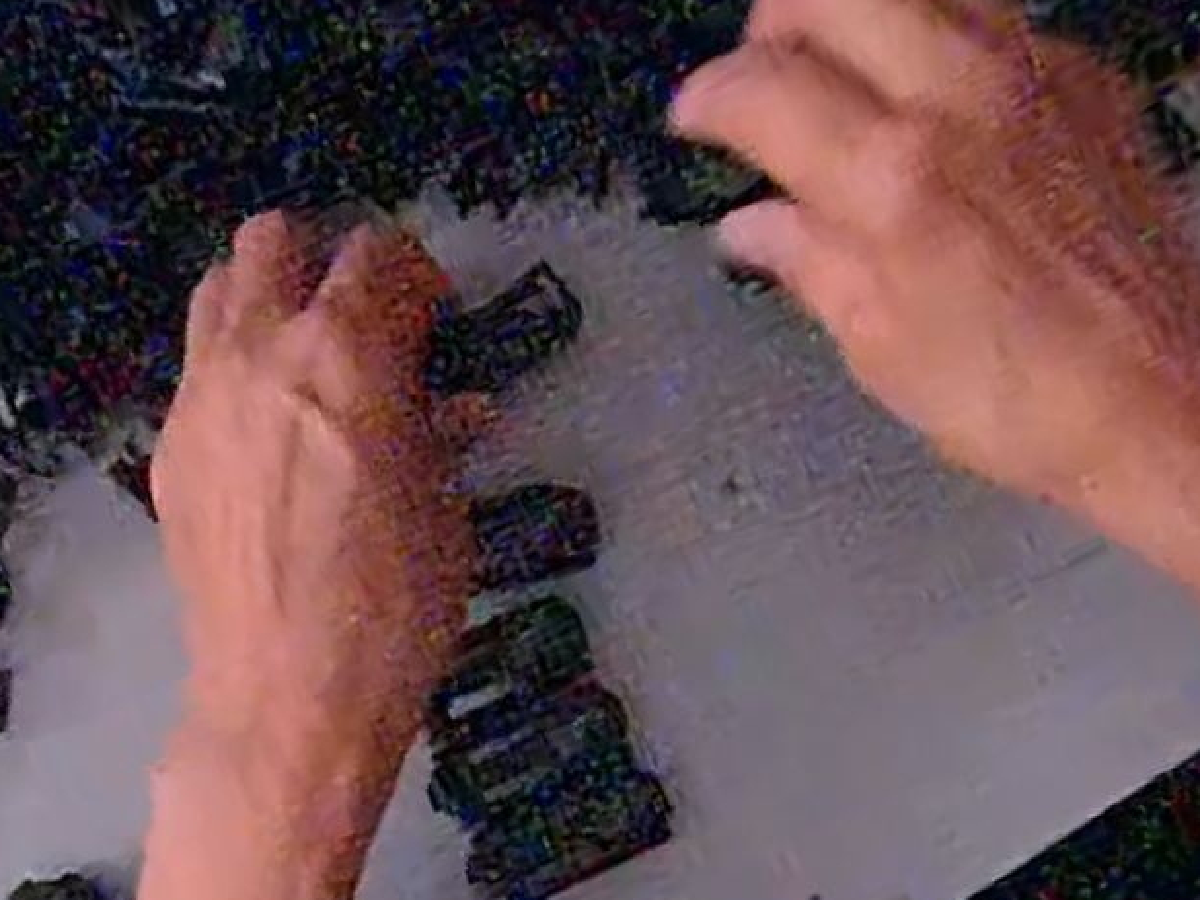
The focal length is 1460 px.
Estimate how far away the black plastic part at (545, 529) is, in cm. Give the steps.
Endpoints: (473, 535), (602, 535)
Real size ~ 3.3 cm
Size in the image = 602 - 473 = 129 px
Depth = focal length * real size / size in the image = 1460 * 3.3 / 129 = 37.3 cm
